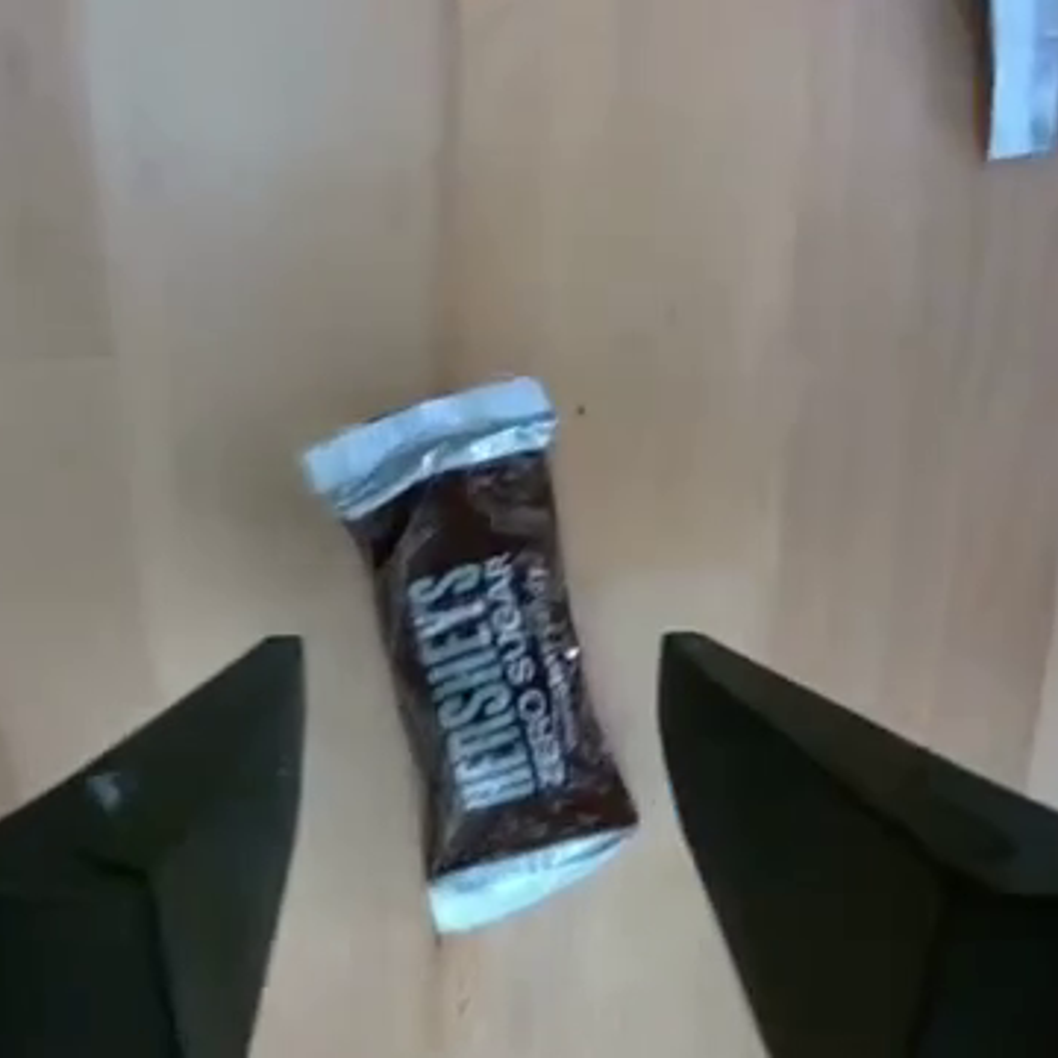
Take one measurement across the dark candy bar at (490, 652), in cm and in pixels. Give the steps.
Real size ~ 6.9 cm
Edges: (418, 402), (558, 888)
Size in the image = sqrt((558 - 418)**2 + (888 - 402)**2) = 506 px
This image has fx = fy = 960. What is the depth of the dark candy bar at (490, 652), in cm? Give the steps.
Depth = focal length * real size / size in the image = 960 * 6.9 / 506 = 13.1 cm
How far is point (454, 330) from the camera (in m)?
0.128
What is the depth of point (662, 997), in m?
0.160
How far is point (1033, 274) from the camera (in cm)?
13.1
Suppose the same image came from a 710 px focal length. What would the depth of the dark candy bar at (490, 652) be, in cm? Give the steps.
Depth = focal length * real size / size in the image = 710 * 6.9 / 506 = 9.7 cm
